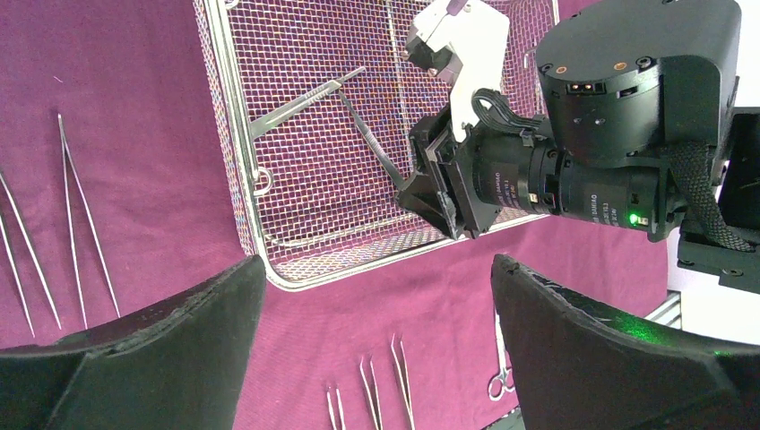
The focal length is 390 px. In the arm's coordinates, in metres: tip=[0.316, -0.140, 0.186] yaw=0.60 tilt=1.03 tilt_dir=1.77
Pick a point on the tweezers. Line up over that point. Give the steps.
Tweezers: at (64, 142)
Where the gripper would land: (255, 244)
Offset right in the picture: about -0.115 m
Offset up in the picture: about 0.064 m
Picture right, in the arm's axes = (cos(yaw), sin(yaw)) = (cos(0.60), sin(0.60)) = (0.825, 0.565)
Picture up, in the arm's axes = (-sin(yaw), cos(yaw)) = (-0.565, 0.825)
Move = offset right * picture right + offset up * picture up = -0.115 * (0.825, 0.565) + 0.064 * (-0.565, 0.825) = (-0.131, -0.012) m
Target = tip + move = (0.316, -0.140) + (-0.131, -0.012) = (0.185, -0.152) m
Length of the move = sqrt((-0.131)^2 + (-0.012)^2) = 0.132 m
Lined up already (within 0.02 m)? 0.132 >= 0.02, so no
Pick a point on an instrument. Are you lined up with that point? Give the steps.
Instrument: at (499, 387)
Where the gripper would land: (255, 244)
Offset right in the picture: about 0.289 m
Offset up in the picture: about -0.180 m
Picture right, in the arm's axes = (cos(yaw), sin(yaw)) = (cos(0.60), sin(0.60)) = (0.825, 0.565)
Picture up, in the arm's axes = (-sin(yaw), cos(yaw)) = (-0.565, 0.825)
Move = offset right * picture right + offset up * picture up = 0.289 * (0.825, 0.565) + (-0.180) * (-0.565, 0.825) = (0.340, 0.015) m
Target = tip + move = (0.316, -0.140) + (0.340, 0.015) = (0.656, -0.125) m
Length of the move = sqrt(0.340^2 + 0.015^2) = 0.340 m
Lined up (within 0.02 m)? 0.340 >= 0.02, so no
